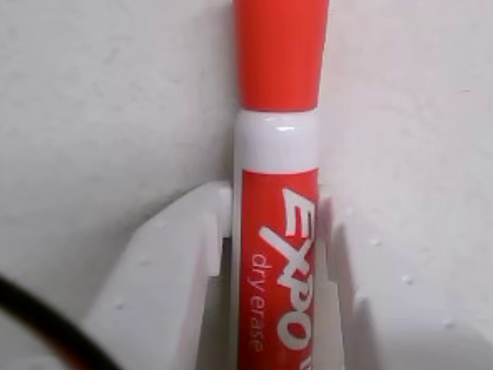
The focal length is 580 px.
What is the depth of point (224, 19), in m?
0.12
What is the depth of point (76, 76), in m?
0.13
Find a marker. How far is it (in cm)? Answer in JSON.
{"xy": [279, 12], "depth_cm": 10.9}
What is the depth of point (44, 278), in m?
0.14
